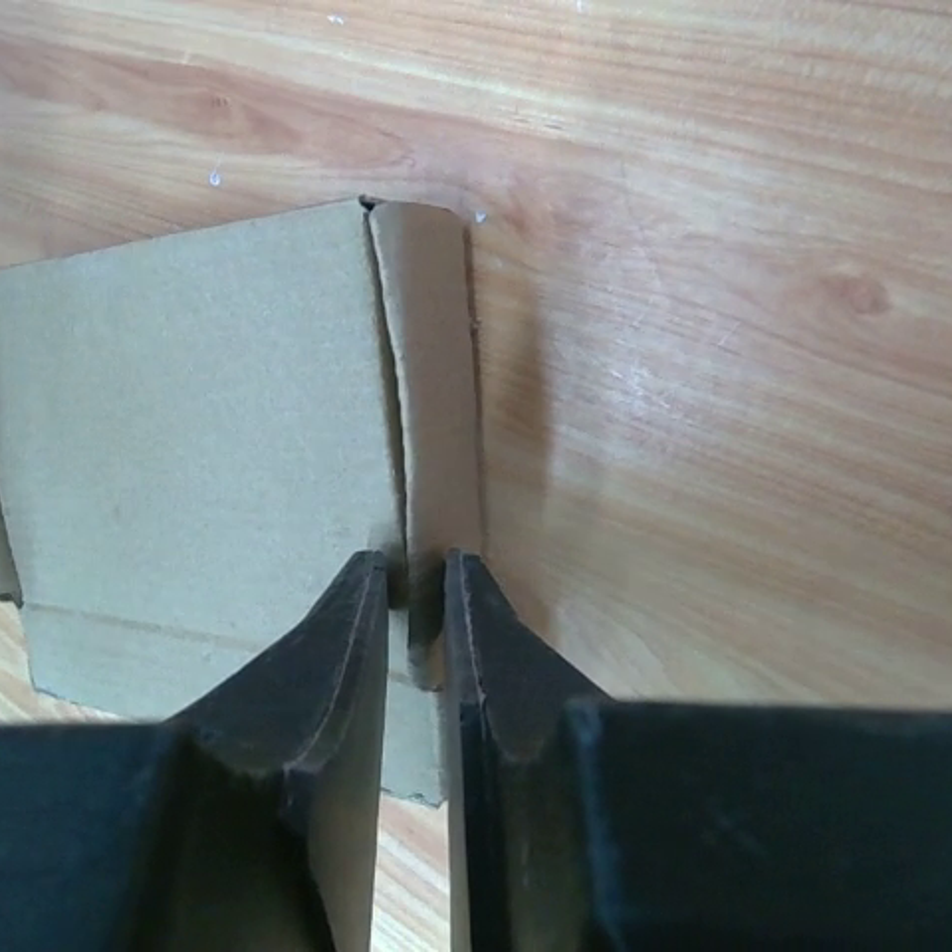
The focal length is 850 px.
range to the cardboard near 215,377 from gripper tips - 4.8 cm
